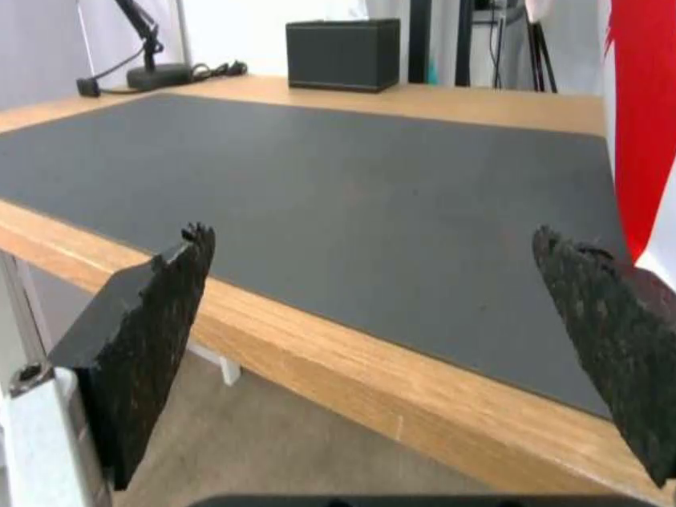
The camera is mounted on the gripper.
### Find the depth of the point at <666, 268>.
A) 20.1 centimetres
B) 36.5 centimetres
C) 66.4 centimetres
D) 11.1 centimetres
A

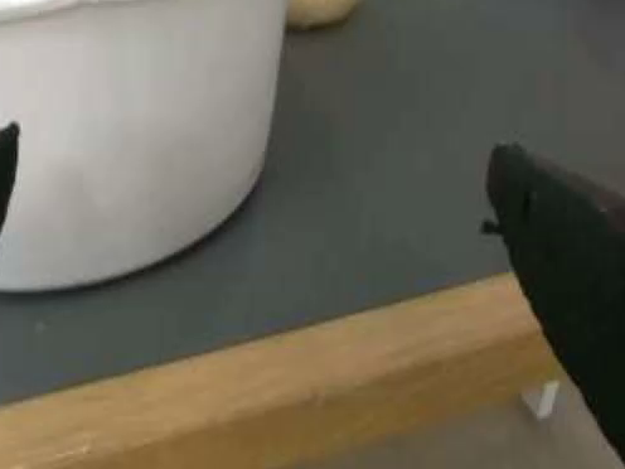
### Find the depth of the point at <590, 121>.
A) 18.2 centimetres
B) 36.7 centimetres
B

